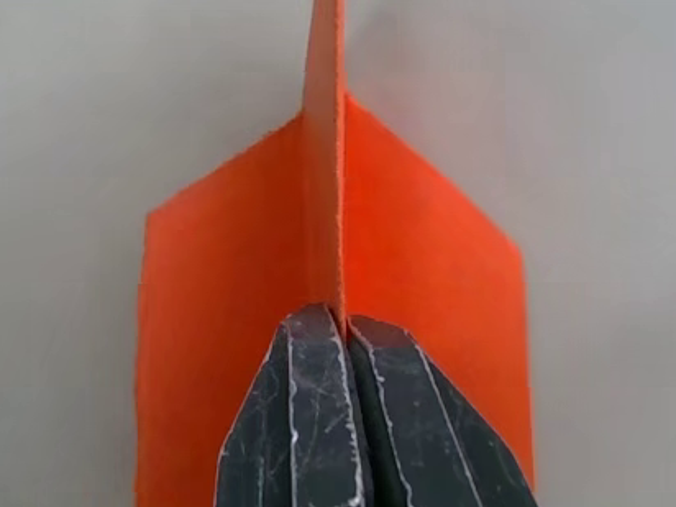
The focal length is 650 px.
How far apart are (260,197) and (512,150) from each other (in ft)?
0.195

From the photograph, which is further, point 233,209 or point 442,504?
point 233,209

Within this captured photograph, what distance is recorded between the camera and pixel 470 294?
0.431 ft

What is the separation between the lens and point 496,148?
0.491ft

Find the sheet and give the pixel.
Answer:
[212, 274]

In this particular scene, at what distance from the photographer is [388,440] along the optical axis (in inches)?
2.55

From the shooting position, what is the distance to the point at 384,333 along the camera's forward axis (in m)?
0.082

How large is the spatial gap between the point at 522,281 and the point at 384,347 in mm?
68

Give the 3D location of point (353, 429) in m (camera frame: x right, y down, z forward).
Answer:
(0.001, 0.018, 0.066)

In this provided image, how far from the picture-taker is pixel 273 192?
0.134m

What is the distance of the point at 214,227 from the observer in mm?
131

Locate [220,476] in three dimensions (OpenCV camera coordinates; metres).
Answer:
(-0.012, 0.023, 0.064)

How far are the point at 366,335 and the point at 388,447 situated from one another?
0.019m

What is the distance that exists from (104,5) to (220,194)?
0.258 feet

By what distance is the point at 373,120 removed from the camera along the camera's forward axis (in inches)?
5.81

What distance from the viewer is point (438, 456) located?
2.52 inches
